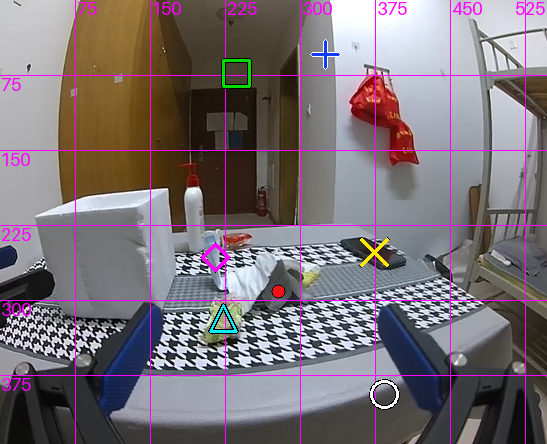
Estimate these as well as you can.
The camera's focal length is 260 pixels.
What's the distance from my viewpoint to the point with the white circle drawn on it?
Around 0.198m.
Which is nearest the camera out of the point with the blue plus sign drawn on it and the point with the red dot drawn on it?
The point with the red dot drawn on it.
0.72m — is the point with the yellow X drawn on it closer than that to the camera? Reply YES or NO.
YES.
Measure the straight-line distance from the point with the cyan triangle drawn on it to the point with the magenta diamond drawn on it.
Around 0.137m.
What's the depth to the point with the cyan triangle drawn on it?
Around 0.281m.
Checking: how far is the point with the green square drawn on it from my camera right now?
Around 3.590m.
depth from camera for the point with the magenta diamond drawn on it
Around 0.402m.
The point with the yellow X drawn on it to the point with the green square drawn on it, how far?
Around 4.000m.
